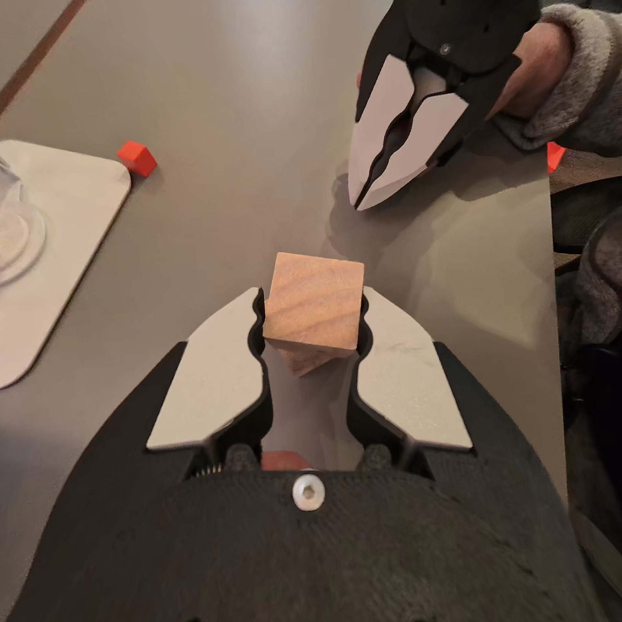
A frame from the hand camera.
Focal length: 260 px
In this image, the depth of the cube near 313,303 is roughly 111mm.
As the crow flies, pixel 224,534 to the cube near 313,303 is 80mm.
The distance from pixel 211,228 to pixel 443,537 is 256mm.
Pixel 477,236 has a depth from the camera of 238mm.
Along the camera's viewing axis, pixel 224,534 is 44mm out.
The straight-line distance between pixel 303,158 and pixel 454,118 is 141mm.
